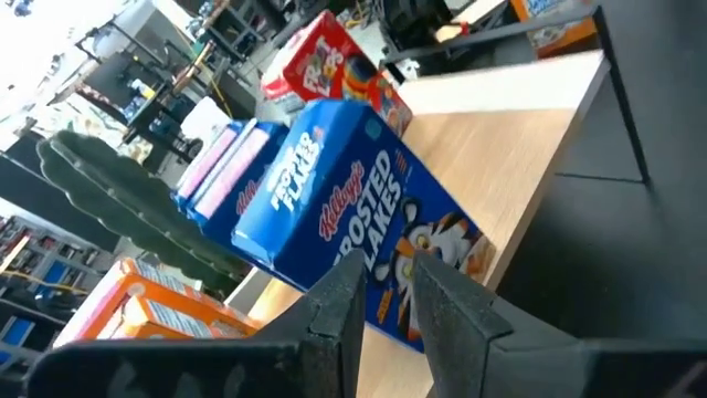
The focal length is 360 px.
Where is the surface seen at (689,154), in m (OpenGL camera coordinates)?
(0.283, 0.041, -0.301)

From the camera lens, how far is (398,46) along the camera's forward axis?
581 millimetres

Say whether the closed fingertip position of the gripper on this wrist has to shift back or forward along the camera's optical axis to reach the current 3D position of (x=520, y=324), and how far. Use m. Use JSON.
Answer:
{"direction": "back", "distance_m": 0.047}

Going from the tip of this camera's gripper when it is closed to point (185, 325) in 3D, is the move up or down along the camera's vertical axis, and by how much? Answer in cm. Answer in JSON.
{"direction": "down", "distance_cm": 4.4}

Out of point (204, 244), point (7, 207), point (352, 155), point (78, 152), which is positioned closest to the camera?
point (352, 155)

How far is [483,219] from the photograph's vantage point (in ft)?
0.720

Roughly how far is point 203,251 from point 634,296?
0.389 metres

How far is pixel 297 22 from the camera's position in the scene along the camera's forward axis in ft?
3.220

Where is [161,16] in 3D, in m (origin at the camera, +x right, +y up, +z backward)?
(-2.314, 2.211, -4.206)

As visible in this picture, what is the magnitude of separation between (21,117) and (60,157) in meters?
5.225

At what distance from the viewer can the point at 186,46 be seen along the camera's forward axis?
432.7 cm

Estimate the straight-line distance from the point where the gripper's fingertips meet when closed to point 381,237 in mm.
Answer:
38

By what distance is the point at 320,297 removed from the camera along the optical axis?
7.3cm

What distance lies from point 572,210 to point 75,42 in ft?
16.844

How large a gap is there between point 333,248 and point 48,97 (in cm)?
538.8

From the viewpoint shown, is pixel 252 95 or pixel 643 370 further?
pixel 252 95

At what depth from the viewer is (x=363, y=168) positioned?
0.138 m

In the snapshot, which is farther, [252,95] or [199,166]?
[252,95]

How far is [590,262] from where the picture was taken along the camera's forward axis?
302 millimetres

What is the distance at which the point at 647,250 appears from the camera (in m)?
0.280

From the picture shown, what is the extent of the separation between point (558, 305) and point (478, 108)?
0.177m

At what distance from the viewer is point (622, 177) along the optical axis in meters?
0.325

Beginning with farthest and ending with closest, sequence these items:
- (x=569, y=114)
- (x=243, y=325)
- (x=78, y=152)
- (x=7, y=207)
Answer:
(x=7, y=207), (x=78, y=152), (x=243, y=325), (x=569, y=114)

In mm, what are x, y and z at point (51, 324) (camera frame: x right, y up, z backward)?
(-2222, -888, -2576)

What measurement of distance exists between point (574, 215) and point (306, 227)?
307 millimetres

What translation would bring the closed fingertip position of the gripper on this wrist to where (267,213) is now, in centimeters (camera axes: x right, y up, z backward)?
(-4.2, 1.5, -1.9)

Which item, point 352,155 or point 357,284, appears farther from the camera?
point 352,155
